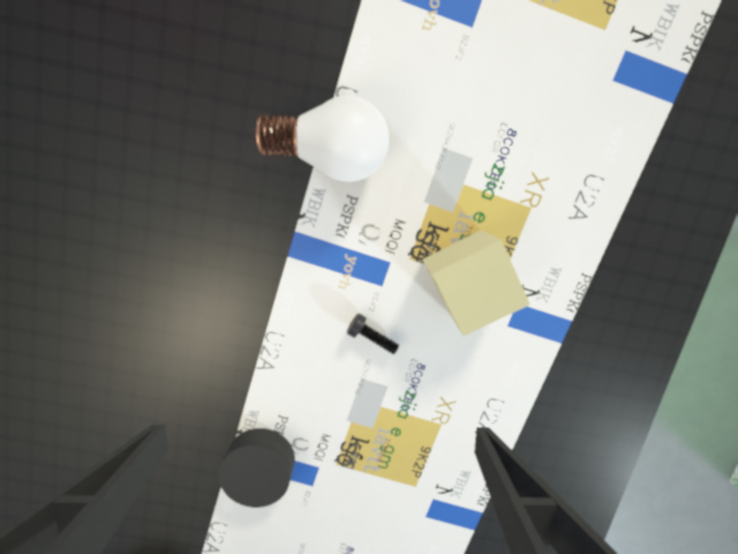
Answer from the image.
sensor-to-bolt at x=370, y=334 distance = 0.32 m
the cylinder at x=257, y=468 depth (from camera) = 0.34 m
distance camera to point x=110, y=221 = 0.31 m
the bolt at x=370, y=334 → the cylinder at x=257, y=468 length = 0.14 m
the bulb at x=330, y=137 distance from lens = 0.25 m
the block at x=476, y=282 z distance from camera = 0.28 m
